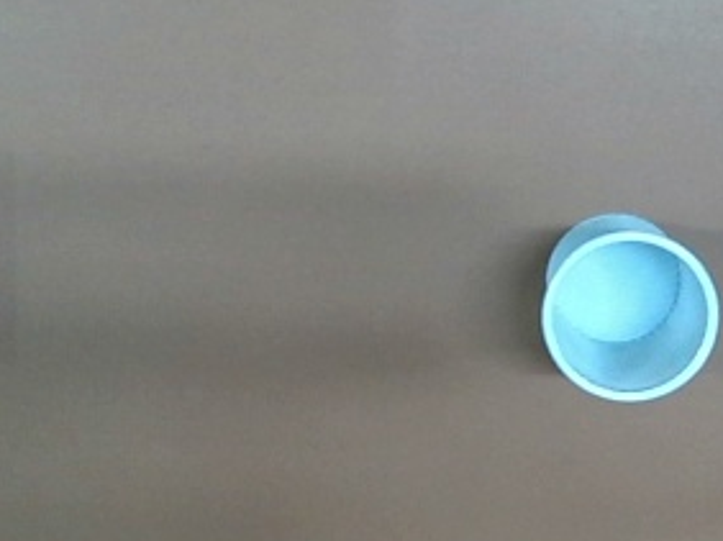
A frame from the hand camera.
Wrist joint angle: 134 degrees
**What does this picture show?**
A light blue cup sits on the right side of a plain greyish-brown surface, seen from above.

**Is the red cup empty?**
The cup is light blue, and looks empty.

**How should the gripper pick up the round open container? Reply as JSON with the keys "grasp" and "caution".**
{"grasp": "pinch the rim from above, with one finger inside and one outside", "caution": "grip gently so it doesn't tip over or bend"}

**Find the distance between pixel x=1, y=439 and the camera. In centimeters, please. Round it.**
Roughly 68 centimetres from the viewpoint.

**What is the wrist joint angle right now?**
The wrist joint angle is 134 degrees.

